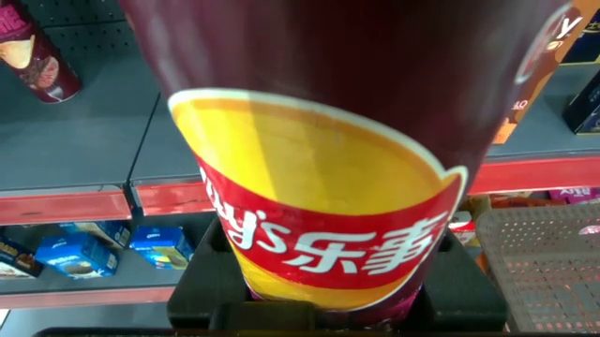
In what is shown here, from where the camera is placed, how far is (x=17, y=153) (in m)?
0.426

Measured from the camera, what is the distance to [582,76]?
1.384 ft

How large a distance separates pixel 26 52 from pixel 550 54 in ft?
2.015

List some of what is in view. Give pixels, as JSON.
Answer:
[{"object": "plastic mesh basket", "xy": [543, 253]}]

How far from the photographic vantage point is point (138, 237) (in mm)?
637

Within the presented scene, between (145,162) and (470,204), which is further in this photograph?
(470,204)

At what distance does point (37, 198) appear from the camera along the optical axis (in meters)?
0.392

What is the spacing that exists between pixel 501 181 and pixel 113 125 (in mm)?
524

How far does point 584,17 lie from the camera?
0.243 metres

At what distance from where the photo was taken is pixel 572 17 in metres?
0.244

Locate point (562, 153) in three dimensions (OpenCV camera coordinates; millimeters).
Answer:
(308, -16, 359)

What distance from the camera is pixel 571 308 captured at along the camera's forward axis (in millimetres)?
379

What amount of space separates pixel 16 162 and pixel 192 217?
35.9cm

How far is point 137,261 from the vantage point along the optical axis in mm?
747

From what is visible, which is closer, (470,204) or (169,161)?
(169,161)

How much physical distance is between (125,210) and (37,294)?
55.8 centimetres

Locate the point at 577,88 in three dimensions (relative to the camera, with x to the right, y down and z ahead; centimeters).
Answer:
(37.1, -10.5, 41.1)
